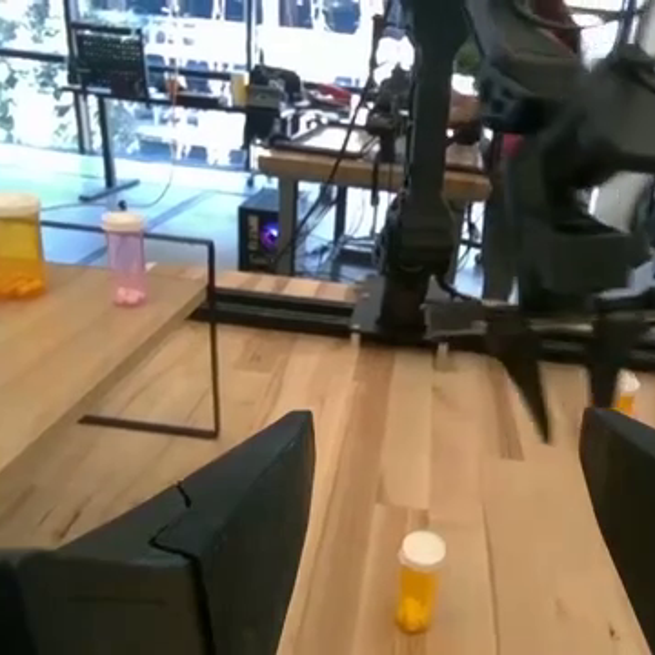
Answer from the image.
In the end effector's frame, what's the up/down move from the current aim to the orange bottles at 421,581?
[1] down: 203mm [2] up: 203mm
[1]

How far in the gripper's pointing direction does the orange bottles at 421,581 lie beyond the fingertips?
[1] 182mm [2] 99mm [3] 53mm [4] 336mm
[1]

